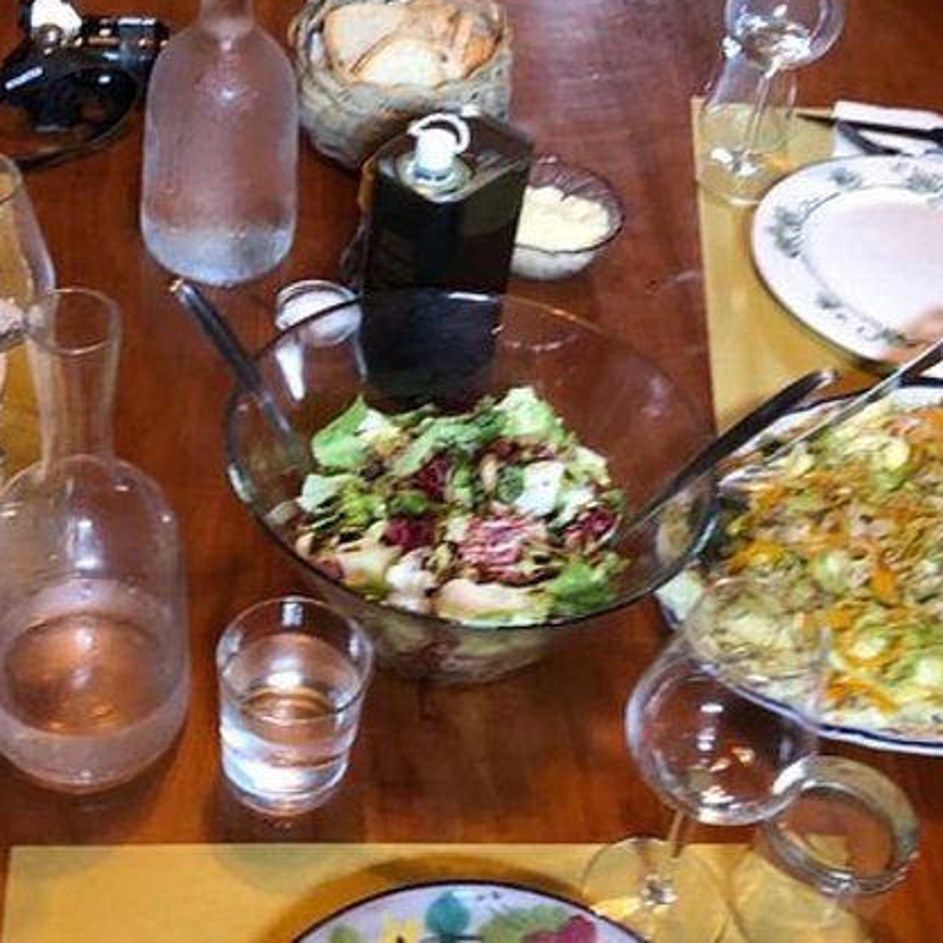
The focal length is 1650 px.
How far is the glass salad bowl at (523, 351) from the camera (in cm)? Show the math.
Edge pixels: (222, 436), (707, 436)
Actual span across the line of sight ≈ 30.5 cm
Span in pixels = 707 - 222 = 485 px
Depth = focal length × actual span / span in pixels = 1650 × 30.5 / 485 = 103.8 cm
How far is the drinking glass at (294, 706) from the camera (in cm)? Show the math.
Edge pixels: (293, 595), (293, 817)
Actual span across the line of sight ≈ 12.0 cm
Span in pixels = 817 - 595 = 222 px
Depth = focal length × actual span / span in pixels = 1650 × 12.0 / 222 = 89.2 cm
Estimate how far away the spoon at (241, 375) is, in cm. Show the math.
Edge pixels: (178, 277), (312, 468)
Actual span across the line of sight ≈ 14.0 cm
Span in pixels = √((312 - 178)² + (468 - 277)²) = 233 px
Depth = focal length × actual span / span in pixels = 1650 × 14.0 / 233 = 99.1 cm
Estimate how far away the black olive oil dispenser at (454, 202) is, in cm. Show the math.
Edge pixels: (443, 111), (443, 291)
Actual span across the line of sight ≈ 11.5 cm
Span in pixels = 291 - 111 = 180 px
Depth = focal length × actual span / span in pixels = 1650 × 11.5 / 180 = 105.4 cm
